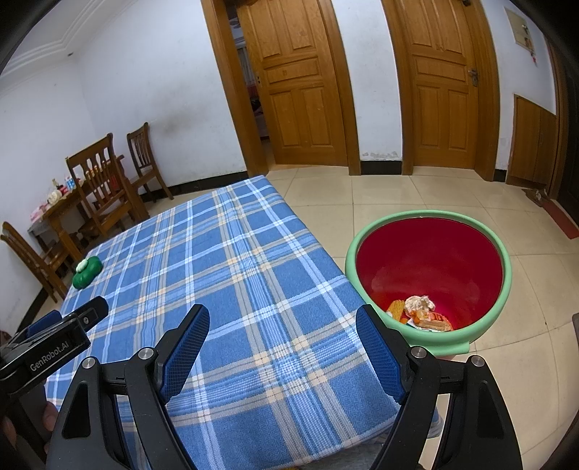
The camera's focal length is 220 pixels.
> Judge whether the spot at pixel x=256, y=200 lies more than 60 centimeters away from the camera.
No
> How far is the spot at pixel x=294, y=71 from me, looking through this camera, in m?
About 1.473 meters.
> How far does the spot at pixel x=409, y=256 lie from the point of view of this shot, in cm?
It's about 37.6 centimeters away.
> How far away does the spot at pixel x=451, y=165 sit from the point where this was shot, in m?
Estimated at 1.559 meters.
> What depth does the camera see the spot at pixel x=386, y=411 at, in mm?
Looks like 120 millimeters.
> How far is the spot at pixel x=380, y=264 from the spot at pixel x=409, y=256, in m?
It comes to 0.067 meters.
